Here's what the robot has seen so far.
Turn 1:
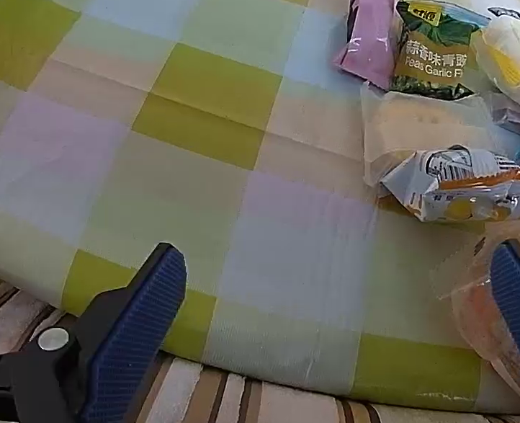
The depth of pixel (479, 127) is 8.2 inches.
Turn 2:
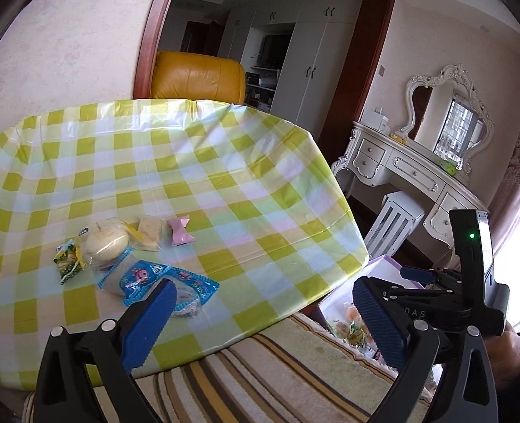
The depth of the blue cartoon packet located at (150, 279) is 8.7 inches.
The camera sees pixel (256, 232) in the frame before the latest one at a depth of 6.9 inches.
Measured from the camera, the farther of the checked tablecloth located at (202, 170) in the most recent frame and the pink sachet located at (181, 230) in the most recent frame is the checked tablecloth.
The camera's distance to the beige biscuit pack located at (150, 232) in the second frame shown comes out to 12.1 inches.
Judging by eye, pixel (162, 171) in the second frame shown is 19.0 inches from the camera.
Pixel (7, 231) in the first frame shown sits 6.2 inches from the camera.
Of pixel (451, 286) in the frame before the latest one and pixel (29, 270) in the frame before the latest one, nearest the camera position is pixel (29, 270) in the frame before the latest one.
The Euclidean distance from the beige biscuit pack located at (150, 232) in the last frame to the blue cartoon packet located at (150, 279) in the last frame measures 4.2 inches.
